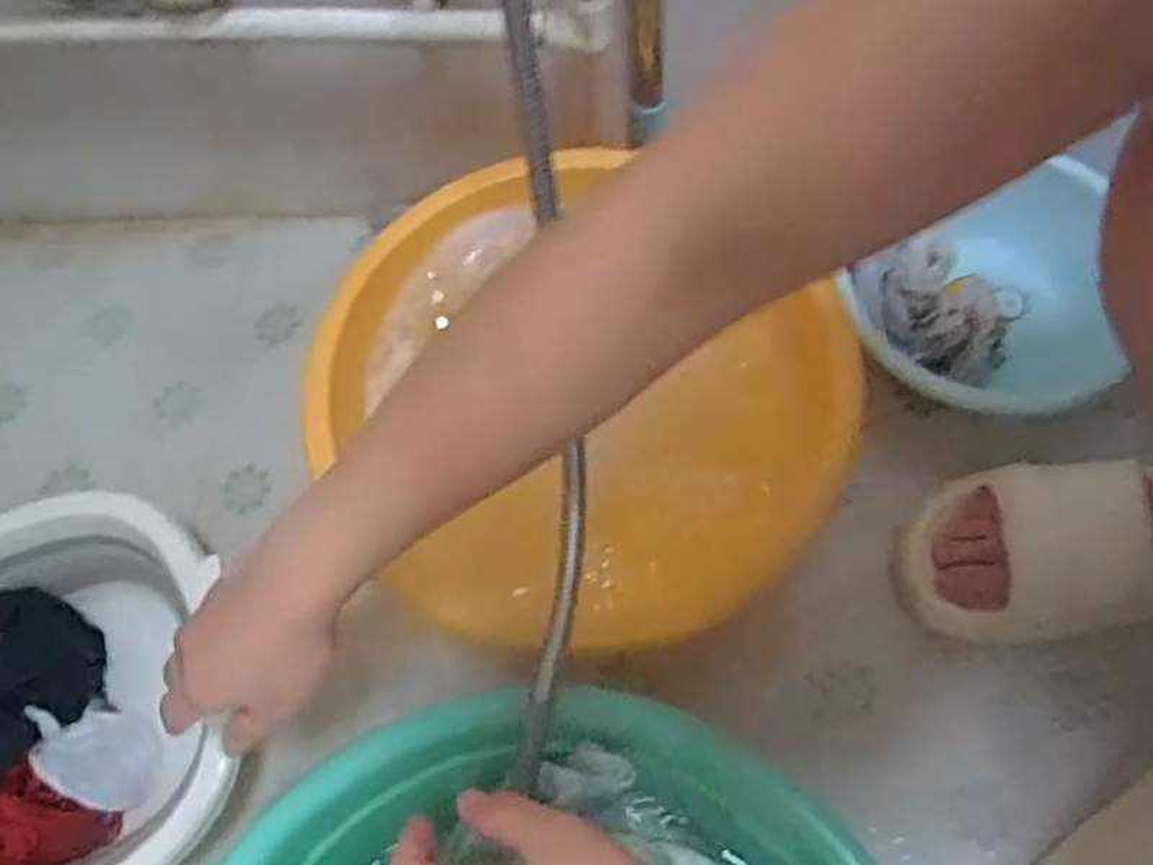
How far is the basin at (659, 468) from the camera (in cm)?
61.5
